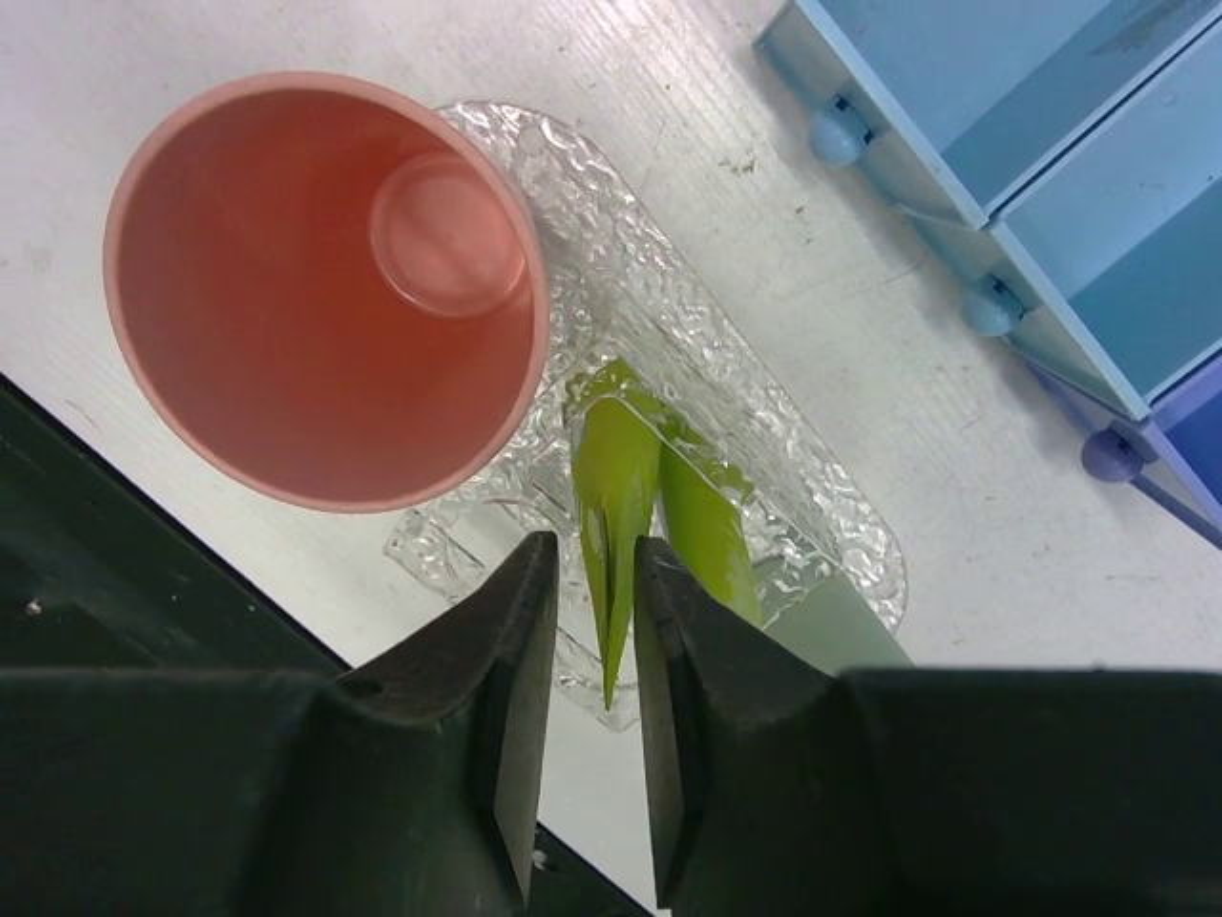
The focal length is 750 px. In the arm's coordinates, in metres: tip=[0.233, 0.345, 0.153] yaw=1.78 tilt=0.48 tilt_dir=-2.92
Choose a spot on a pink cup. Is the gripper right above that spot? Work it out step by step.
Pink cup: at (329, 277)
Spot straight below the gripper: (593, 530)
Gap right in the picture ≈ -0.084 m
Gap up in the picture ≈ 0.036 m
Picture right, in the arm's axes = (cos(yaw), sin(yaw)) = (cos(1.78), sin(1.78)) = (-0.208, 0.978)
Picture up, in the arm's axes = (-sin(yaw), cos(yaw)) = (-0.978, -0.208)
Move = gap right × picture right + gap up × picture up = -0.084 × (-0.208, 0.978) + 0.036 × (-0.978, -0.208) = (-0.018, -0.090) m
New position = tip + move = (0.233, 0.345) + (-0.018, -0.090) = (0.215, 0.255) m
Length of the move = √((-0.018)² + (-0.090)²) = 0.092 m
Lined up (within 0.02 m)? 0.092 ≥ 0.02, so no
